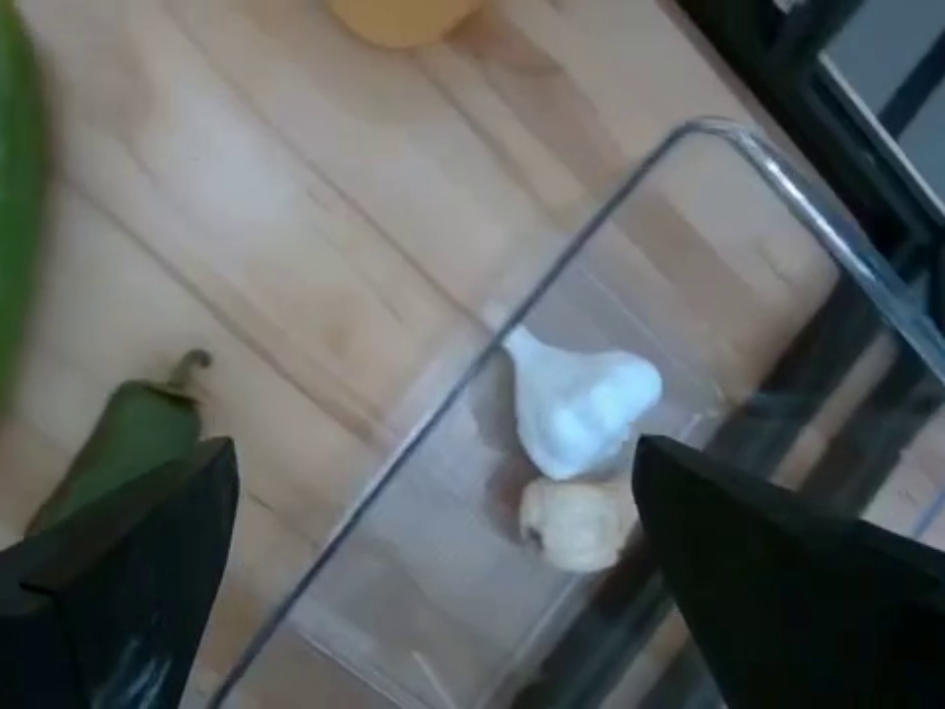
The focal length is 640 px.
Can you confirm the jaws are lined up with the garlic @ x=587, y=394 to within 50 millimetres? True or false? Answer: false
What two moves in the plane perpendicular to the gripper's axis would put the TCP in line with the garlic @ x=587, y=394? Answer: 66 millimetres right; 39 millimetres down
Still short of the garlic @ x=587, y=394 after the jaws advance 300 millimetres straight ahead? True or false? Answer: false
